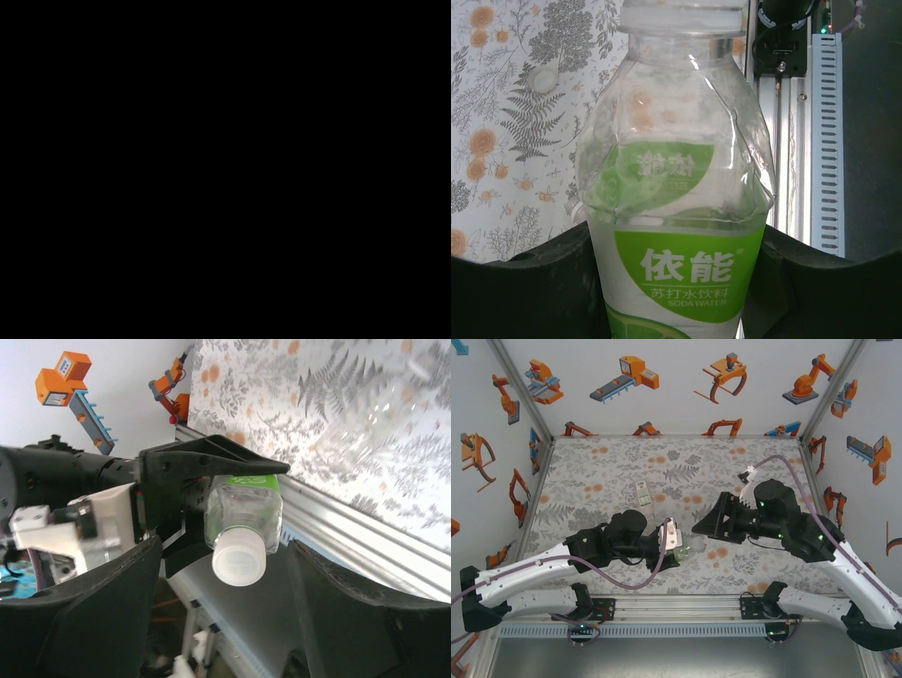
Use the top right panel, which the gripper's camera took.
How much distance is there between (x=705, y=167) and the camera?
0.225 ft

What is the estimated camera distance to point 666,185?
69mm

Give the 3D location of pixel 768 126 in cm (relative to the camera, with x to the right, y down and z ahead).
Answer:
(12.8, -5.8, 37.1)

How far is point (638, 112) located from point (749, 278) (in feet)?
0.203

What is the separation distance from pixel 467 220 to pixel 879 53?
618 mm

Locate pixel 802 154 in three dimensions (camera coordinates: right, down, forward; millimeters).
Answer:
(169, -21, 361)

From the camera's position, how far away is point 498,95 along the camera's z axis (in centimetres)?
41.5

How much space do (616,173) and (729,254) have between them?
3.7 centimetres

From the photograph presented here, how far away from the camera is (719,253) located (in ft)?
0.241

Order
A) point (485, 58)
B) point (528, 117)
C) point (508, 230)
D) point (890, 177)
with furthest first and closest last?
1. point (485, 58)
2. point (528, 117)
3. point (508, 230)
4. point (890, 177)

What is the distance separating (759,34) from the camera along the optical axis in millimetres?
391

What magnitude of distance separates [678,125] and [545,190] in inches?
14.14

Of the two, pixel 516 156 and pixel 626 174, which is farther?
pixel 516 156

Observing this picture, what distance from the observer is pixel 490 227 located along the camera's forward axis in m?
0.376

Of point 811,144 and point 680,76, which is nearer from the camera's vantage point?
point 680,76

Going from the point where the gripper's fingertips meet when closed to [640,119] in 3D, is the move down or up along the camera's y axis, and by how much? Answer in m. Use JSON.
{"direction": "up", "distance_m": 0.032}

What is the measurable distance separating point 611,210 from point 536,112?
0.393 m

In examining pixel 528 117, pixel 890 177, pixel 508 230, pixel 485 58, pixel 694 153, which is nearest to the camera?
pixel 694 153

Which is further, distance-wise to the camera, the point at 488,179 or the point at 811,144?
the point at 488,179

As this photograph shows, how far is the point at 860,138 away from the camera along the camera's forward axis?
358 mm

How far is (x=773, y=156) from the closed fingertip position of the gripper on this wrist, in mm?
253

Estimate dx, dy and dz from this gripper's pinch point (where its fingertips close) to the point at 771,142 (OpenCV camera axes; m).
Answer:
(0.130, -0.056, 0.218)

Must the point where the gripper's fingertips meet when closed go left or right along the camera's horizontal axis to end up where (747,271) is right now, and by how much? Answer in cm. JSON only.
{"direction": "right", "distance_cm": 2.1}

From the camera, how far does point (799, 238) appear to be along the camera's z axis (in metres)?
0.340

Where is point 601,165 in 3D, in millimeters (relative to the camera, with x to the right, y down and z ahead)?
(-19, -1, 73)

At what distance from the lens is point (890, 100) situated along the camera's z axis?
14.35 inches
